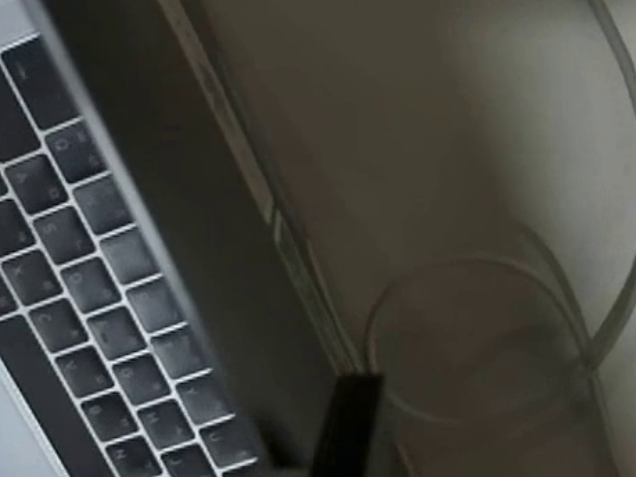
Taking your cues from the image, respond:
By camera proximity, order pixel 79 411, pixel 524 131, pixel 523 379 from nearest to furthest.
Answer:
pixel 524 131
pixel 523 379
pixel 79 411

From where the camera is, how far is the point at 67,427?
0.39 meters

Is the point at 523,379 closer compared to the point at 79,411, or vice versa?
the point at 523,379

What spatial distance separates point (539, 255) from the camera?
33.8 cm

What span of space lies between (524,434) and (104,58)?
25.8 cm

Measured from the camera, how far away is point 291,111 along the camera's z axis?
0.34m

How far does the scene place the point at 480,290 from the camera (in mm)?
346

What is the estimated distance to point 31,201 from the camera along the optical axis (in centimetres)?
36.1

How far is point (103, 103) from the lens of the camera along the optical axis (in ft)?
0.42

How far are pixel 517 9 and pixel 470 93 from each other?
0.099 ft

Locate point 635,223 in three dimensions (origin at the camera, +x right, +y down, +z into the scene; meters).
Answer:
(0.105, -0.005, 0.328)

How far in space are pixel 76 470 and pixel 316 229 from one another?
13.2 cm

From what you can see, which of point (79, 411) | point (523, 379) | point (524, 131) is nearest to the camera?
point (524, 131)

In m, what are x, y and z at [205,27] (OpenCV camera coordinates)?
(-0.033, -0.064, 0.325)

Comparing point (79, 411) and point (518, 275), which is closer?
point (518, 275)

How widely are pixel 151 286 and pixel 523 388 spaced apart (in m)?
0.13

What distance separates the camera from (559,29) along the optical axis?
1.034ft

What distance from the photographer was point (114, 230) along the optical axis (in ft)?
1.18

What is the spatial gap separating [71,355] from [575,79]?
0.20m

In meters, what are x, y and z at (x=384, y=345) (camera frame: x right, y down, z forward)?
(0.024, 0.038, 0.359)

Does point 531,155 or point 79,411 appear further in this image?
point 79,411

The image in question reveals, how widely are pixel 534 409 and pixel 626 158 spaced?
0.10 meters

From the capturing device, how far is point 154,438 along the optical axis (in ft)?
1.25
